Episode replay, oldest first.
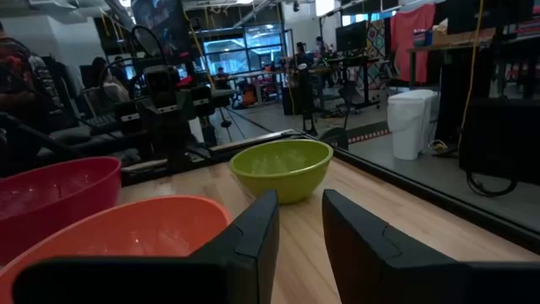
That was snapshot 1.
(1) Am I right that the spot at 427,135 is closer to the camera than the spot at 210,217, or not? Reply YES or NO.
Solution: NO
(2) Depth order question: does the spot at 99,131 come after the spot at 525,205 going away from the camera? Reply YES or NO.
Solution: NO
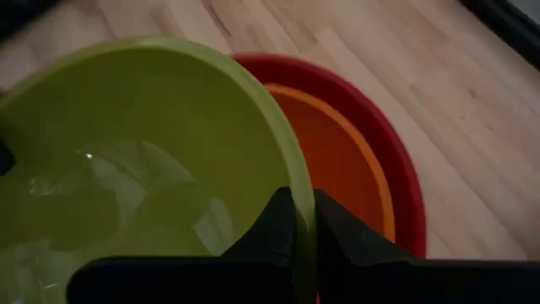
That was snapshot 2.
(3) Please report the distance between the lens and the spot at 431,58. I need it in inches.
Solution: 12.1
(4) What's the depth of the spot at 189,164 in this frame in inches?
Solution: 6.4
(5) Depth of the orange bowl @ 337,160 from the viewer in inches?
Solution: 8.3
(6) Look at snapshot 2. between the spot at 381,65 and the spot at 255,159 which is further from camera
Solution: spot at 381,65
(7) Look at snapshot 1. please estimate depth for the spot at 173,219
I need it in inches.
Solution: 13.4
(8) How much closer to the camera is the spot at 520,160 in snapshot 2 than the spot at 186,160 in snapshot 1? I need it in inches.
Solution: 18.0
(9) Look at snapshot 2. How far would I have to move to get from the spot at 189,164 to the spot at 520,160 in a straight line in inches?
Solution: 12.2
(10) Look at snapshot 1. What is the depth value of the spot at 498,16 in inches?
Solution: 91.4
